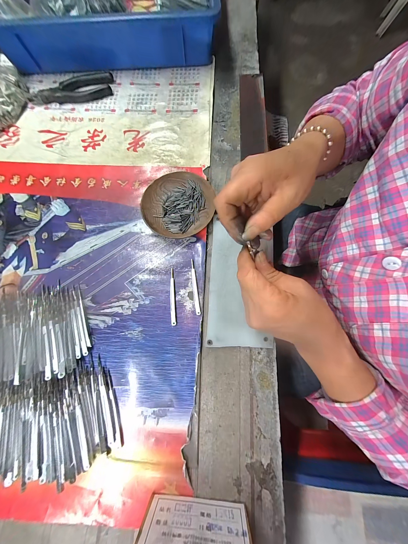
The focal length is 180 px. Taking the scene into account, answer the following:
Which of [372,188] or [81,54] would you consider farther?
[81,54]

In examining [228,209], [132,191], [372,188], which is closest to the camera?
[228,209]

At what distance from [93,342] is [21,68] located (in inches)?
22.02

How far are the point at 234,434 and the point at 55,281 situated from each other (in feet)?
1.107

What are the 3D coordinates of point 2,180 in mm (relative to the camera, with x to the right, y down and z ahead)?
(-356, -161, 326)

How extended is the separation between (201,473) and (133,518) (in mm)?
90

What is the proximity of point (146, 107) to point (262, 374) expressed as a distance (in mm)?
517

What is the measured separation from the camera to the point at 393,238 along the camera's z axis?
19.7cm

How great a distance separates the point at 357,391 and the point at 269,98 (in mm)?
1590

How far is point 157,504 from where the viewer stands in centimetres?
21.1

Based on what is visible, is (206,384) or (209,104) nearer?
(206,384)

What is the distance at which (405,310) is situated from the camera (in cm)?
18.0

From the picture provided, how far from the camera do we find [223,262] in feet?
0.935

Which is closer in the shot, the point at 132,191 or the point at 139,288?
the point at 139,288

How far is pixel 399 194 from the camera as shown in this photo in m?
0.190

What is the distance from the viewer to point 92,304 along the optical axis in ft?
0.919

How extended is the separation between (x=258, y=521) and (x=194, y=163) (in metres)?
0.506

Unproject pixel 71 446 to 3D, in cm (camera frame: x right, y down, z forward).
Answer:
(-16.1, 21.2, 22.5)

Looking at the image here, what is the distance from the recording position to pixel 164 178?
1.026 feet

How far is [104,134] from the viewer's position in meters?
0.350

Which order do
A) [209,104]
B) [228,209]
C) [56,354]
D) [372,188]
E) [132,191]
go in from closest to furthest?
[228,209] → [372,188] → [56,354] → [132,191] → [209,104]

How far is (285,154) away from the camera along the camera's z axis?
6.60 inches

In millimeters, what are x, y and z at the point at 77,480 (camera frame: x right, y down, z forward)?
(-154, 254, 225)
